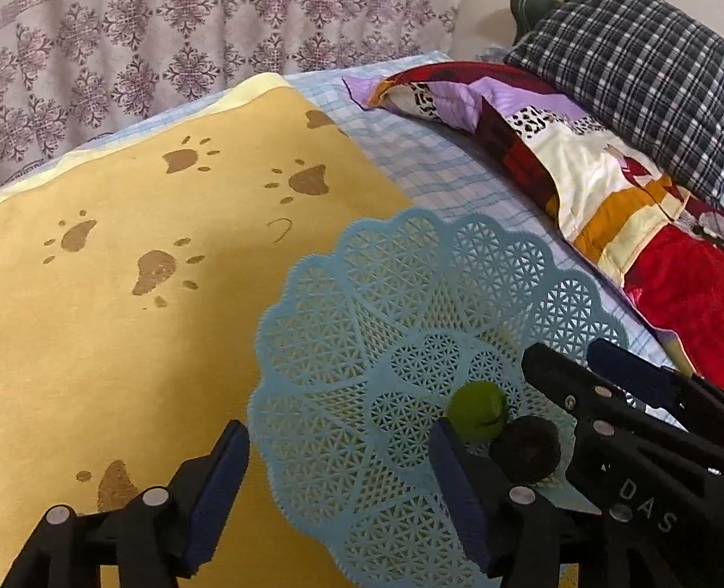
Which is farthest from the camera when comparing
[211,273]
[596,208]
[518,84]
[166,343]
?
[518,84]

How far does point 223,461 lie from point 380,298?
0.153 metres

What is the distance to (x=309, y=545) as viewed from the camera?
144 millimetres

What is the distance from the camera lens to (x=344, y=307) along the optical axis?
0.689 feet

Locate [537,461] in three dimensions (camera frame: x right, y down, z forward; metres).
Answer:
(0.096, 0.086, 0.159)

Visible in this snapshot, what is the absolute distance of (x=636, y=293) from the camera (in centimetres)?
26.0

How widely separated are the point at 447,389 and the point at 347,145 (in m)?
0.268

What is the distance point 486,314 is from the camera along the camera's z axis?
233 millimetres

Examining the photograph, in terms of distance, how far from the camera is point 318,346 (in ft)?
0.639

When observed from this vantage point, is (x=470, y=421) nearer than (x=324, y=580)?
No

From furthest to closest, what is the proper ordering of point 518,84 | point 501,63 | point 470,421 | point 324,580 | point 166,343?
point 501,63 > point 518,84 > point 166,343 > point 470,421 > point 324,580

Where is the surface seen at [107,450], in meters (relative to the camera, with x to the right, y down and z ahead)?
(-0.147, 0.087, 0.153)

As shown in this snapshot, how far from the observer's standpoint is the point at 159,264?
0.239 metres

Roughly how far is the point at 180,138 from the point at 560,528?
0.446m

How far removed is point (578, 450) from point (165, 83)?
0.869 meters

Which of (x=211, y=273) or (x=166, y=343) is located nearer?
(x=166, y=343)

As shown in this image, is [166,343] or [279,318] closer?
[279,318]

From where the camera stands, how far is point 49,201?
269 mm

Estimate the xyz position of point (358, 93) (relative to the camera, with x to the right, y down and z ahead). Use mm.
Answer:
(-1, -293, 464)

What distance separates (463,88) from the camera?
13.82 inches

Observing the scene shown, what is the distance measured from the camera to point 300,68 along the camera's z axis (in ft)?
2.454

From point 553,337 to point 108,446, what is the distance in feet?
0.934

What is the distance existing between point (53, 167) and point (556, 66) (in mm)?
773
